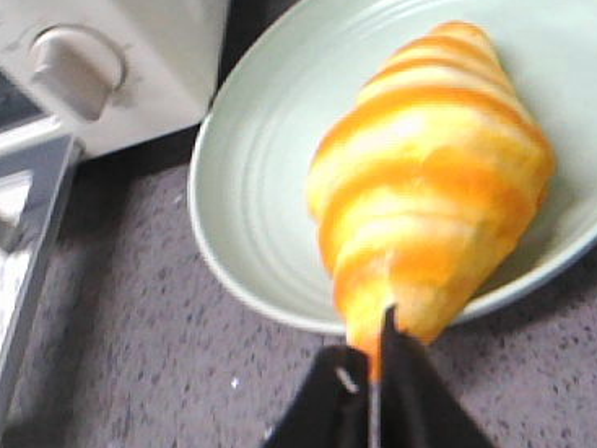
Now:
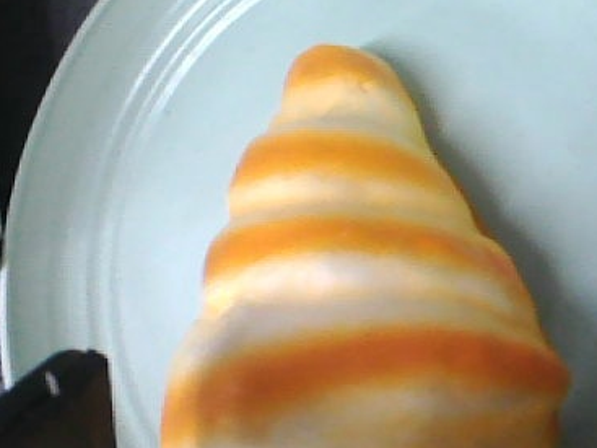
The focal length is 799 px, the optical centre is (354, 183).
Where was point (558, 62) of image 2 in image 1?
[590, 58]
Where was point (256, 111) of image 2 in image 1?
hidden
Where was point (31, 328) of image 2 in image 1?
[212, 157]
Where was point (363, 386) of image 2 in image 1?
[449, 108]
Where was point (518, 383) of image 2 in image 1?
[527, 141]
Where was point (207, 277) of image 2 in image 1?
[365, 86]
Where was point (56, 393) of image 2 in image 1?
on the gripper
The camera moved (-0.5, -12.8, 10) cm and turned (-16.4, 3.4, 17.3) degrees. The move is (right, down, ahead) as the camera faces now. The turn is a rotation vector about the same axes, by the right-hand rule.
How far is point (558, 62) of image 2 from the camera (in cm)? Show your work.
In image 1: (590, 58)
Lens distortion: small
Without the rotation = (590, 58) rotated by (16.4, -3.4, -17.3) degrees = (473, -253)
Disparity in y = -253 − 62 = -315 px
Pixels from centre = -253 − 183 = -436 px
Depth = (focal length × move down − pixels from centre × move ahead) / disparity = (799 × (-12.8) − (-436) × 10) / (-315) = (-10227.2 − (-4360)) / (-315) = -5867.2 / (-315) = 18.6 cm
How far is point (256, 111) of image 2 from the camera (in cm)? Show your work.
In image 1: hidden, so can't triangulate
Depth by eye ≈ 22.7 cm
